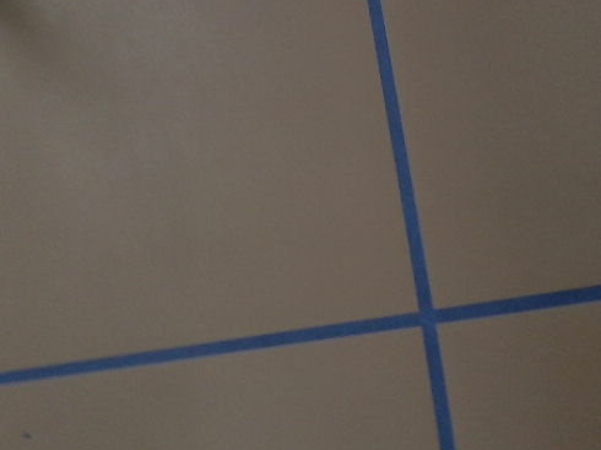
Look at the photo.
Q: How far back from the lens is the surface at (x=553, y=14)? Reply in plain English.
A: That's 15.7 in.
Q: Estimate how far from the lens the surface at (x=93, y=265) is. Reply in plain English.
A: It's roughly 19.7 in from the lens.
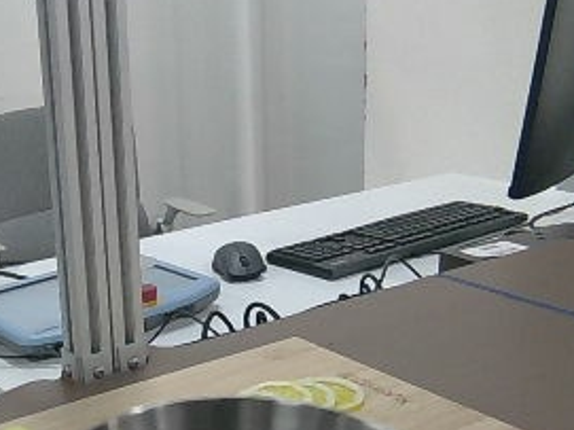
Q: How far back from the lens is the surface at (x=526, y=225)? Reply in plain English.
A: That's 63.3 in.
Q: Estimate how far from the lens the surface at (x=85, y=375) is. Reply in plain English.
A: It's roughly 29.7 in from the lens.
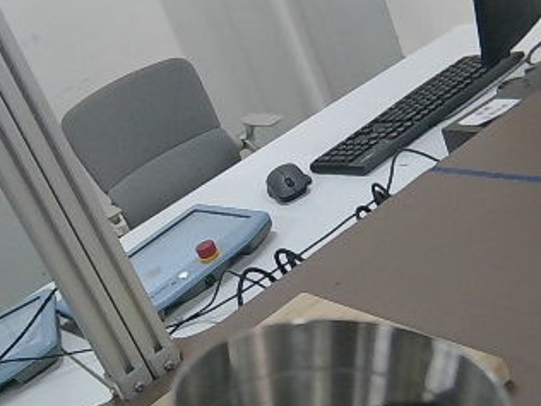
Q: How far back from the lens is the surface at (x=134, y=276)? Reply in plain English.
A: That's 27.1 in.
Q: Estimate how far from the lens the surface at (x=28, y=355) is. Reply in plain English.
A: It's roughly 42.0 in from the lens.
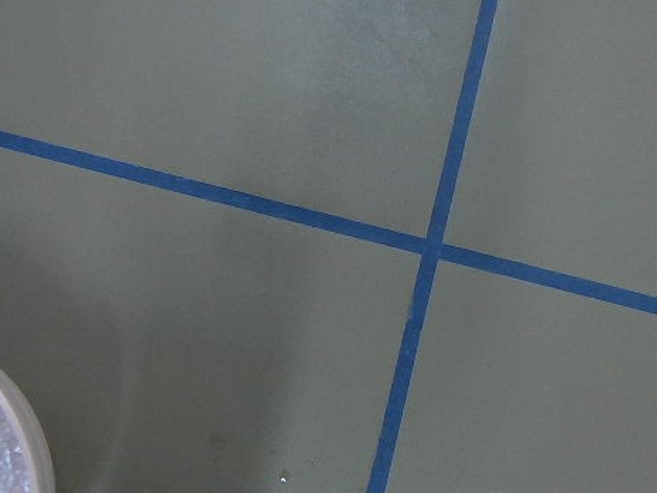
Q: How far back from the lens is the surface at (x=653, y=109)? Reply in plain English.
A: That's 16.6 in.
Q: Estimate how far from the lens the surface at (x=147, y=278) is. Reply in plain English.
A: It's roughly 15.5 in from the lens.
